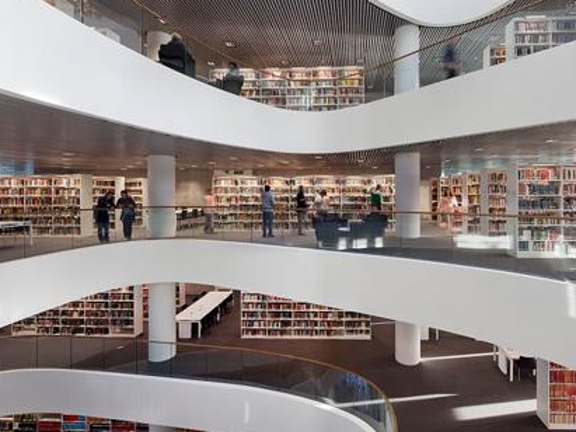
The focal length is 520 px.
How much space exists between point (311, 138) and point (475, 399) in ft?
16.7

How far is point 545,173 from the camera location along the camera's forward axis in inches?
293

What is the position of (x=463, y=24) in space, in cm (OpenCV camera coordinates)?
(287, -314, 812)

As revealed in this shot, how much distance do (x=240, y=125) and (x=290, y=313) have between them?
565 cm

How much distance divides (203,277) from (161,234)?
919 mm

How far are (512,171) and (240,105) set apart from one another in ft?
13.7

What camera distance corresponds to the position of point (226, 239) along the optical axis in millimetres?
8240

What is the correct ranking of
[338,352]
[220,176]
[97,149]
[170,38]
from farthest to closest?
1. [220,176]
2. [338,352]
3. [97,149]
4. [170,38]

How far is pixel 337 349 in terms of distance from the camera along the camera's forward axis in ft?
35.3

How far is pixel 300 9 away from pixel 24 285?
220 inches

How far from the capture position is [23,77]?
3.87m

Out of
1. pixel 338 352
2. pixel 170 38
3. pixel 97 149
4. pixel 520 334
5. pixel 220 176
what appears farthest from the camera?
pixel 220 176

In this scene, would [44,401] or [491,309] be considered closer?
[491,309]

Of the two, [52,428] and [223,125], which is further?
[52,428]

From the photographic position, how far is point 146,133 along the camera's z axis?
6.11 m

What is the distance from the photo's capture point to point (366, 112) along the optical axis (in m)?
7.59

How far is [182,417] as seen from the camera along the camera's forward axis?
8.29 metres

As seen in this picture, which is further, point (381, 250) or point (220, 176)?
point (220, 176)

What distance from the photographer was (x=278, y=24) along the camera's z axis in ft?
29.7

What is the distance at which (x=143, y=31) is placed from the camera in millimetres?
5734

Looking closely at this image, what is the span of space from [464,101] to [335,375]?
420 cm

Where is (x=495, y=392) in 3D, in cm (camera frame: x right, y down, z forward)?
(359, 305, 863)

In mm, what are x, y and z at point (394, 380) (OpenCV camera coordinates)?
(1903, 2929, 9064)
